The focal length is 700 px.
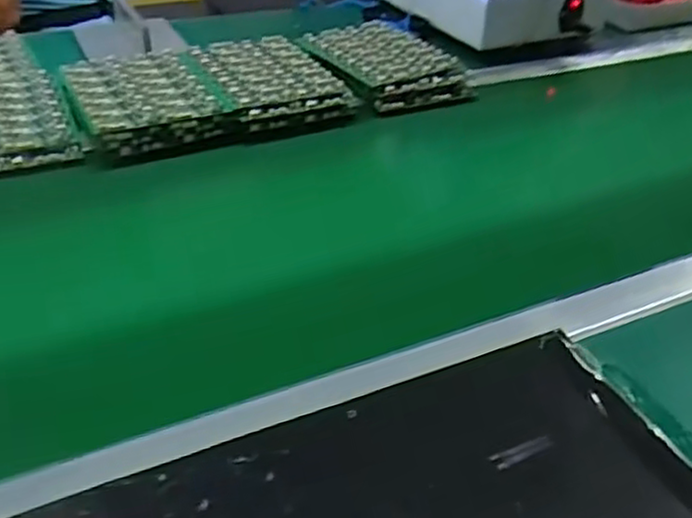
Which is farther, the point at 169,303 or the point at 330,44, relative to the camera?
the point at 169,303

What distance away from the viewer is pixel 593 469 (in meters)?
0.479

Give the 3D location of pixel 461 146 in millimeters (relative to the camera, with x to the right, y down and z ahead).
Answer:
(191, -186, 1163)

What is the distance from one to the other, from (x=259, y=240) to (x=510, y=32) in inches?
21.17

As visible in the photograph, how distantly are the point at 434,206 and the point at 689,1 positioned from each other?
0.597 m

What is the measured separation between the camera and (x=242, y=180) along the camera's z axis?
4.097 ft

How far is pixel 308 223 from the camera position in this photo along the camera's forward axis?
1237 mm

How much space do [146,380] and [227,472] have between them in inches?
30.66

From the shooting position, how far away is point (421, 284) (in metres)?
1.163

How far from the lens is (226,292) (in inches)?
48.46

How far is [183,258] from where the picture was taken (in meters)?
1.231

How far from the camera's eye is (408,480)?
46.3cm

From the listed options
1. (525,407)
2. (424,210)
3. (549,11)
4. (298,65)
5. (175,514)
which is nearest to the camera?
(175,514)

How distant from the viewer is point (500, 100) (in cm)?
116.6

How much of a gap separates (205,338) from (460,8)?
2.213 ft

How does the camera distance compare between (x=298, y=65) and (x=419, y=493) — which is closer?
(x=419, y=493)

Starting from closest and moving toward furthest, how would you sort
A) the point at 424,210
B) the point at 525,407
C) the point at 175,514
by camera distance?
1. the point at 175,514
2. the point at 525,407
3. the point at 424,210

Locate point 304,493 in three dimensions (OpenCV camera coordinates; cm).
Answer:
(-2.6, 14.7, 44.0)

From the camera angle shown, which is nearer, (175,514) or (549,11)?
(175,514)

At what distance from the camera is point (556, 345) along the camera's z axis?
0.566 meters

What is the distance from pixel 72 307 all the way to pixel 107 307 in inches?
2.18

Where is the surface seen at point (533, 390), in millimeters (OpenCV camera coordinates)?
(139, 98, 521)

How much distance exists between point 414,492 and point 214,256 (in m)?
0.844
